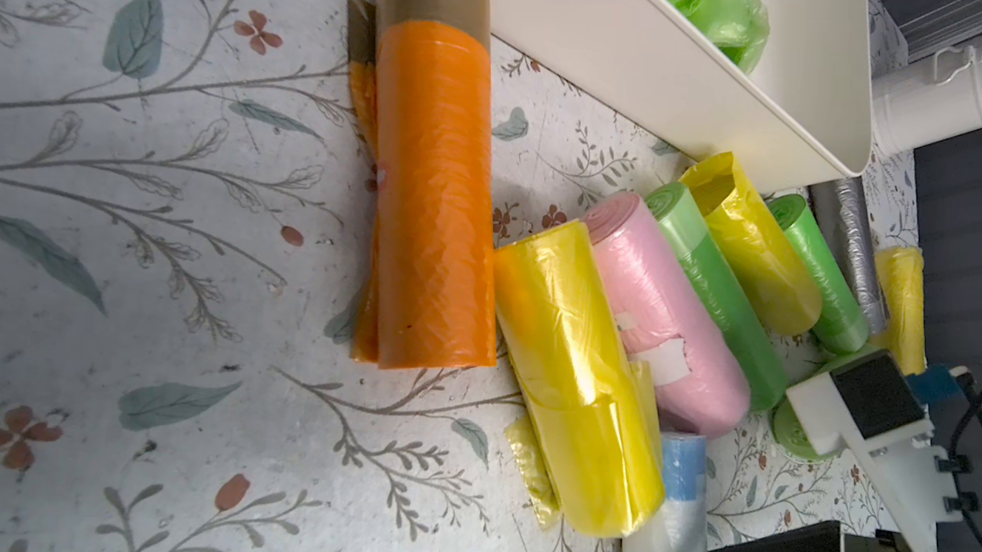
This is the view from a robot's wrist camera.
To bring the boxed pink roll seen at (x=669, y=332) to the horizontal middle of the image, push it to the left.
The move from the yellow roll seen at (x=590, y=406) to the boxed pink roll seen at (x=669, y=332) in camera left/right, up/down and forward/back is 43 millimeters to the right, 28 millimeters up and 40 millimeters forward.
